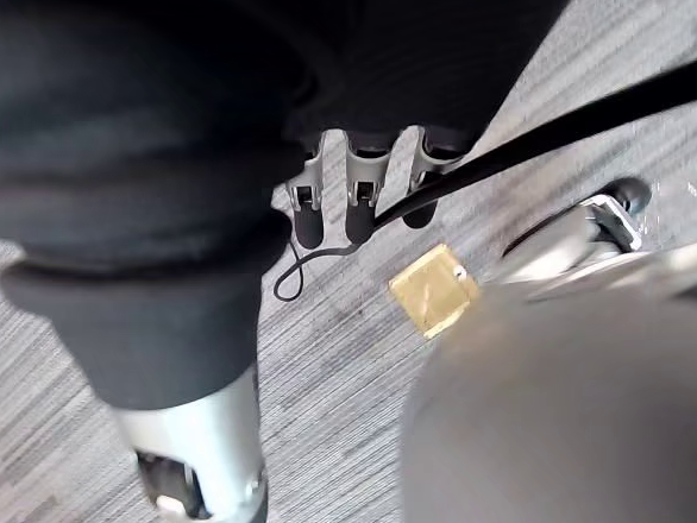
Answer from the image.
distance camera to the spot at pixel [598, 430] (inches) ... 4.7
the brass floor plate located at [431, 289] to the spot at pixel [598, 430] dist (inches) ... 17.2
camera range to the brass floor plate located at [431, 289] (inches) ... 21.8
depth of the spot at pixel [490, 497] (inches) ... 5.0
the spot at pixel [496, 453] depth (from camera) (inches) ... 5.5
viewer distance to the spot at pixel [390, 63] (inches) ... 2.2
camera range to the spot at pixel [371, 358] (inches) ... 22.4
the spot at pixel [528, 182] camera depth (inches) ... 21.2
